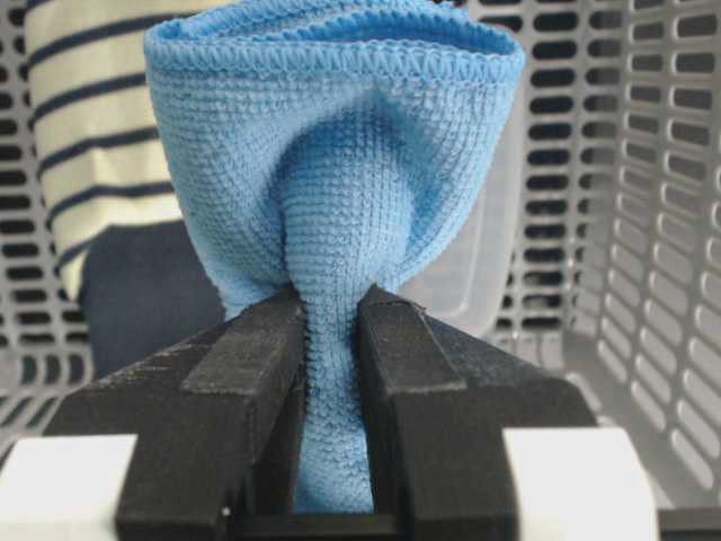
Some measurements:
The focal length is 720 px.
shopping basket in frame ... Yes.
